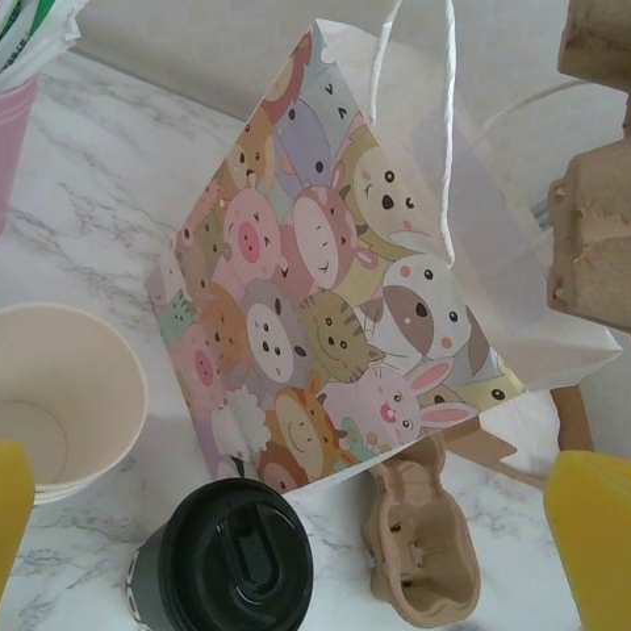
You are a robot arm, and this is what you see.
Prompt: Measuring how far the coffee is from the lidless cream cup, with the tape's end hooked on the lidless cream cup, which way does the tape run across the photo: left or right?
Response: Right.

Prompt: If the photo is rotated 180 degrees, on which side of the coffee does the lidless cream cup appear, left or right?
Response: Right.

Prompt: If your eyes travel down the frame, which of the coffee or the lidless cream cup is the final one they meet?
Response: The coffee.

